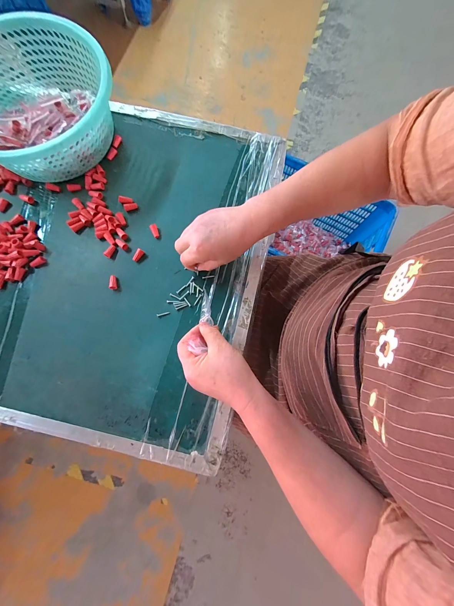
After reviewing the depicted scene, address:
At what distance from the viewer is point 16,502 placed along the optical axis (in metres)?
0.992

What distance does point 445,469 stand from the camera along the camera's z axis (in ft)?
0.454

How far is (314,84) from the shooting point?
1.552m

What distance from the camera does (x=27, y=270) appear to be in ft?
1.350

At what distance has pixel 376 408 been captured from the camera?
0.647ft

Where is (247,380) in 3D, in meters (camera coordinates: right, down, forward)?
(0.024, 0.090, 0.279)

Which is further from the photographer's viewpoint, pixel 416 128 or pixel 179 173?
pixel 179 173

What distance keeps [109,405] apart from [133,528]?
0.969 m

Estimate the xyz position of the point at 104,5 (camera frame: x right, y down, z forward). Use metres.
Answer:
(-0.774, -1.876, 1.516)

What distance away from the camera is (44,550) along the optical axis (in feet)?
3.061

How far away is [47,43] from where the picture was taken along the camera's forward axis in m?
0.423

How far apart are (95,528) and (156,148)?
136.1 cm

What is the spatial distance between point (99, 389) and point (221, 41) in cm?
220.1

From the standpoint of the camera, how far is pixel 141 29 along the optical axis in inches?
62.41

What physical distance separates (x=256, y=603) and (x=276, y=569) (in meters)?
0.129

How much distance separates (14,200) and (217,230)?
40.8 centimetres

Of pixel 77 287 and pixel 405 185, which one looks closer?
pixel 405 185

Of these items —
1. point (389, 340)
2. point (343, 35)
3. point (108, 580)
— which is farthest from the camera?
point (343, 35)

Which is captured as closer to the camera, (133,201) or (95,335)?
(95,335)

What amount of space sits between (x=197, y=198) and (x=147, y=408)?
37.0 cm

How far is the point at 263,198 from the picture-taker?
0.321 meters

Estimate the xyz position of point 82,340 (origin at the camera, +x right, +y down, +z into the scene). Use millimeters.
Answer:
(-231, 60, 382)

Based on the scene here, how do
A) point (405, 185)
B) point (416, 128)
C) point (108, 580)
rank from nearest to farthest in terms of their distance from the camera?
point (416, 128), point (405, 185), point (108, 580)
